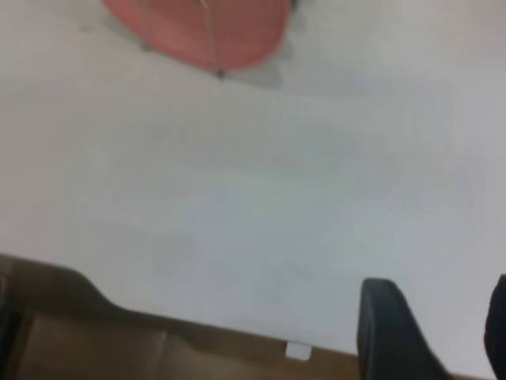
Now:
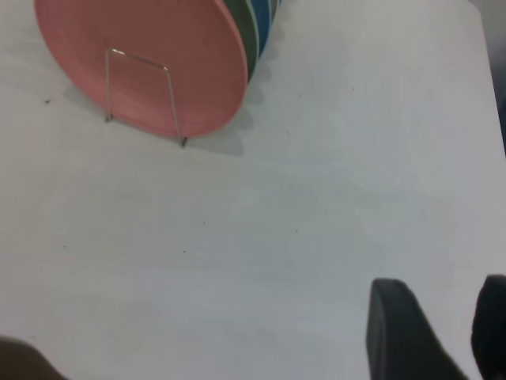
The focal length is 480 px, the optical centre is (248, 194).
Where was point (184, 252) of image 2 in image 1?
[220, 189]
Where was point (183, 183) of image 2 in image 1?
[220, 118]
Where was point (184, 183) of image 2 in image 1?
[221, 118]
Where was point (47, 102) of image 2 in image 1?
[85, 30]
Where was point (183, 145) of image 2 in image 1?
[219, 77]
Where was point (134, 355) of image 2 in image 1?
[173, 283]
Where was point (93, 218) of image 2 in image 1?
[134, 153]
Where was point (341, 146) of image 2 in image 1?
[385, 80]
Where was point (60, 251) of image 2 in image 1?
[104, 184]
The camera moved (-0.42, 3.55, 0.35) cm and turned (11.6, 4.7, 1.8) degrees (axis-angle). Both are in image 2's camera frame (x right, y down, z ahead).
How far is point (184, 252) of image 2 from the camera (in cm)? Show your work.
Match in image 1: (220, 189)
Lens distortion: small
Corrected for the turn = (220, 189) rotated by (-11.6, -4.7, -1.8) degrees = (181, 289)
Disparity in y = 289 - 252 = 37 px
Pixels from centre = 289 - 194 = 95 px
Depth = (focal length · move down - pixels from centre · move ahead) / disparity = (480 · 3.55 - 95 · 0.35) / 37 = (1704 - 33.25) / 37 = 1670.75 / 37 = 45.2 cm
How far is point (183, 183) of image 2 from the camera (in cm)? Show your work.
Match in image 1: (220, 118)
Lens distortion: small
Corrected for the turn = (220, 118) rotated by (-11.6, -4.7, -1.8) degrees = (180, 217)
Disparity in y = 217 - 183 = 34 px
Pixels from centre = 217 - 194 = 23 px
Depth = (focal length · move down - pixels from centre · move ahead) / disparity = (480 · 3.55 - 23 · 0.35) / 34 = (1704 - 8.05) / 34 = 1695.95 / 34 = 49.9 cm
